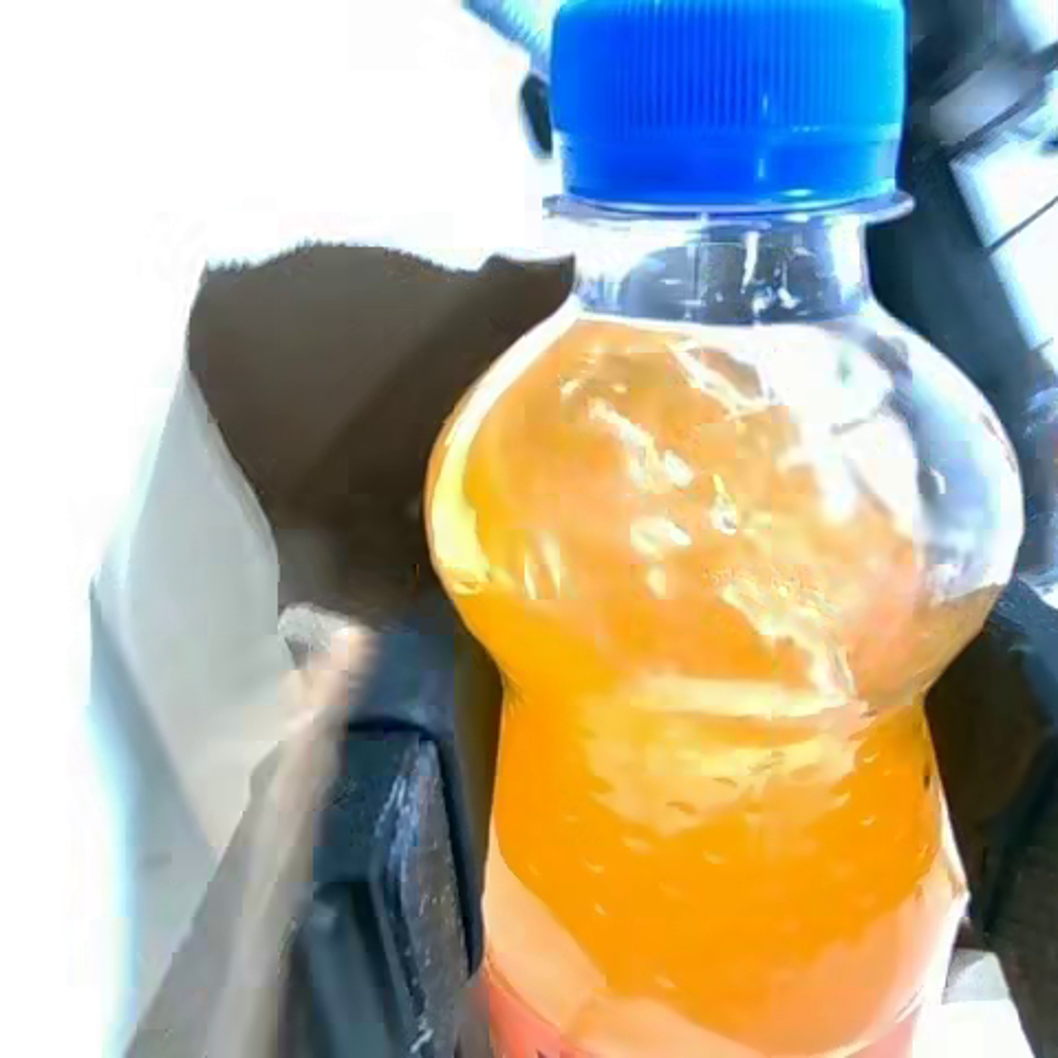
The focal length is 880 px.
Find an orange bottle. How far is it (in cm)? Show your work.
Position in the image: (726, 505)
Endpoints: (428, 529), (1019, 529)
Apparent size = 1019 − 428 = 591 px
Physical size ≈ 5.0 cm
Distance from the camera = focal length × physical size ÷ apparent size = 880 × 5.0 ÷ 591 = 7.4 cm
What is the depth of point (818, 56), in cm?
5.8
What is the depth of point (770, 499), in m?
0.07
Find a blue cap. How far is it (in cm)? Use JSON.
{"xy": [746, 104], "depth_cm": 5.9}
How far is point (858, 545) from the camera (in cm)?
6.8
